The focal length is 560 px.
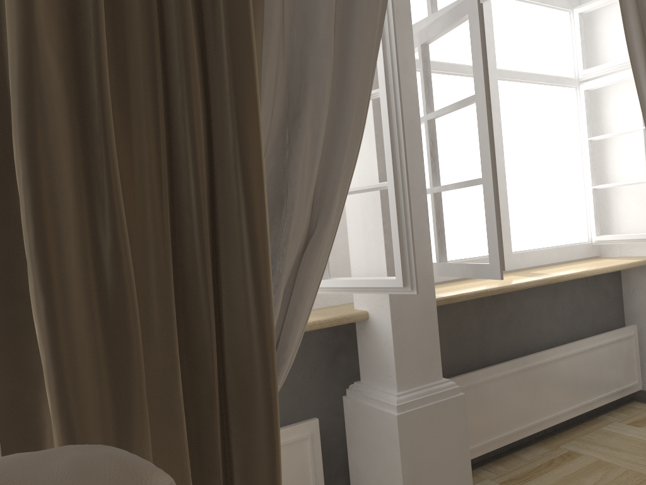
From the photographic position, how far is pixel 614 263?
9.09 ft

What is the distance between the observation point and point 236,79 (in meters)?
1.03

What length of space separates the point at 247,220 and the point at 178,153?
0.18m

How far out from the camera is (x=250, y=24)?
1055 millimetres

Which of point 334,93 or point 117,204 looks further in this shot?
point 334,93

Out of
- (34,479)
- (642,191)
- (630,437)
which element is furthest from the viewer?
(642,191)

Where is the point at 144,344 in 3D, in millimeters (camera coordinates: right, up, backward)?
(-312, -178, -977)

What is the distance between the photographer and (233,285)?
3.45ft

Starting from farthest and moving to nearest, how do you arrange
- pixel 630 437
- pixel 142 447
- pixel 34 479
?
pixel 630 437 > pixel 142 447 > pixel 34 479

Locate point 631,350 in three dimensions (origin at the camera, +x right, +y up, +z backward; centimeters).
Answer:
(164, -57, -297)

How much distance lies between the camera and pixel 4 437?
853 millimetres

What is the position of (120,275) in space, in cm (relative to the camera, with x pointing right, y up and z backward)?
(-33, -5, -90)

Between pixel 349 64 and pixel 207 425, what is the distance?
854 mm

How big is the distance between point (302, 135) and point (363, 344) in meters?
0.95

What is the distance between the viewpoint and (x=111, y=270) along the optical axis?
0.90m

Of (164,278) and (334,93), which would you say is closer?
(164,278)

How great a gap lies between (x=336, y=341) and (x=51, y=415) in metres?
1.39

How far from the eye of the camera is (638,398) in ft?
10.2

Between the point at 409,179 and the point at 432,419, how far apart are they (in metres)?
0.78

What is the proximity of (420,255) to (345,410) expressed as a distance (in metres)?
0.61

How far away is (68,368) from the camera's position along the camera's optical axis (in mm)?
818

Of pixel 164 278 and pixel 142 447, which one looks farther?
pixel 164 278

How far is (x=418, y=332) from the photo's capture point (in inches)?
73.1
